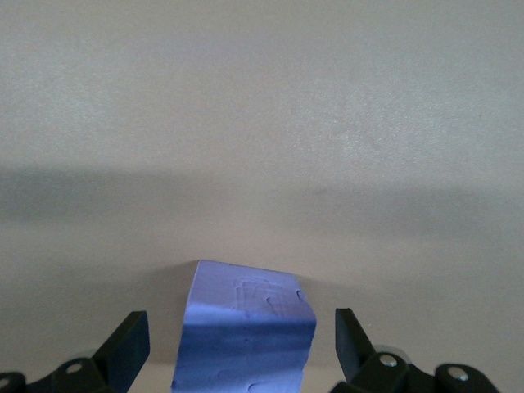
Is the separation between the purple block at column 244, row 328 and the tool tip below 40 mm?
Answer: yes
